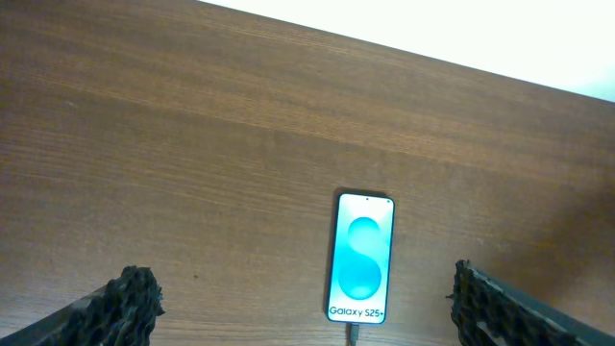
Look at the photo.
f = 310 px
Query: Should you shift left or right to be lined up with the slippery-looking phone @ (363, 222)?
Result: Right
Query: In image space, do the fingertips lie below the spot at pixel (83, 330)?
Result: No
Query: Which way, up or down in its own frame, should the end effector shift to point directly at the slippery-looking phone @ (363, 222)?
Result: Down
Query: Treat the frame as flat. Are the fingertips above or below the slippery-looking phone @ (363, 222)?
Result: Below
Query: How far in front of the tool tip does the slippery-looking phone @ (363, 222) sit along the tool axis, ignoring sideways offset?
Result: 10.3 in
